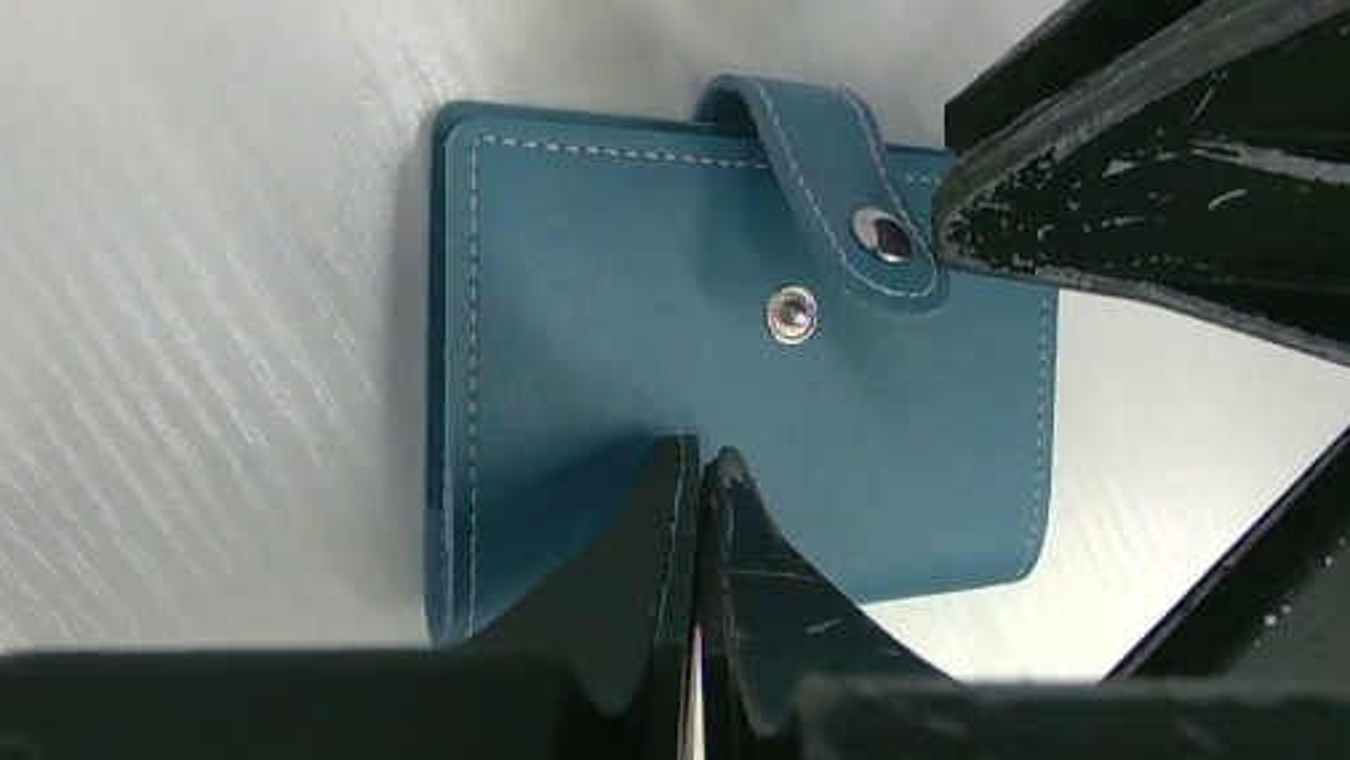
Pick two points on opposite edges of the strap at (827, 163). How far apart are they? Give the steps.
Actual span ~ 4.2 cm
Opposite edges: (752, 78), (942, 294)
Apparent span = sqrt((942 - 752)**2 + (294 - 78)**2) = 288 px
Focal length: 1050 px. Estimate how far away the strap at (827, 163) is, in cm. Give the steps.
Depth = focal length * actual span / apparent span = 1050 * 4.2 / 288 = 15.3 cm
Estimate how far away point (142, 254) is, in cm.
13.3
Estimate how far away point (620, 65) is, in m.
0.161
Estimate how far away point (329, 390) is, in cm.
14.5
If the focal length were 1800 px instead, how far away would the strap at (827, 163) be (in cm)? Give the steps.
Depth = focal length * actual span / apparent span = 1800 * 4.2 / 288 = 26.2 cm
